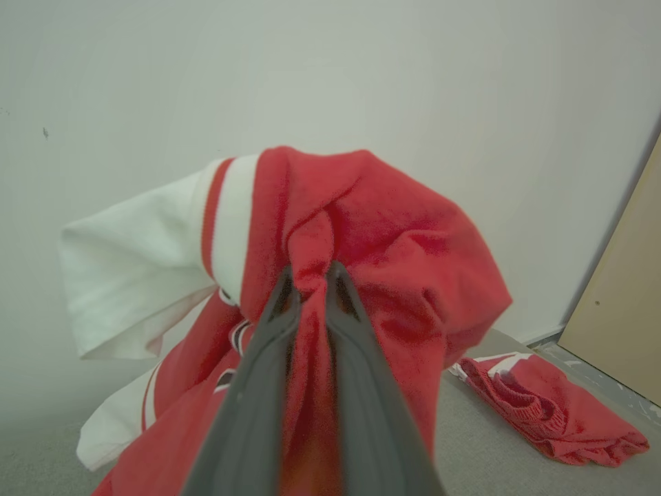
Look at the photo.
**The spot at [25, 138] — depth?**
Approximately 28.8 centimeters.

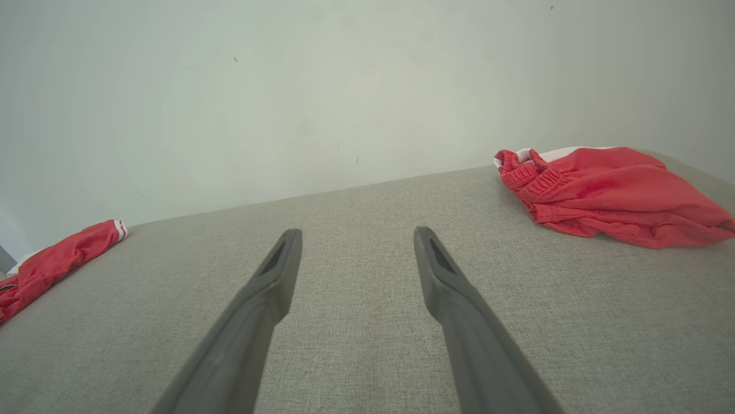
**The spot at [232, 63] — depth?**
Approximately 54.6 centimeters.

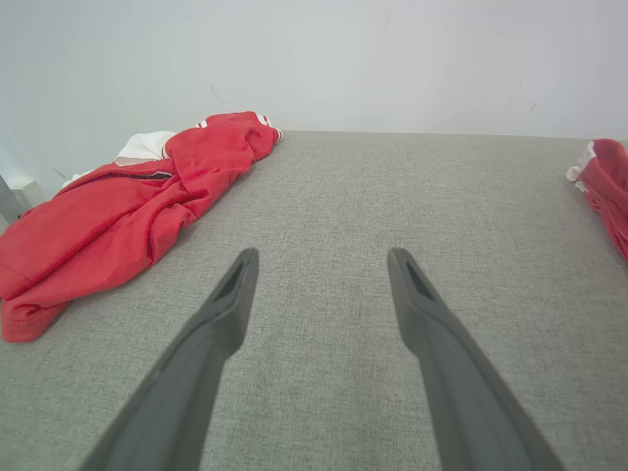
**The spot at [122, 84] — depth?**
Approximately 62.6 centimeters.

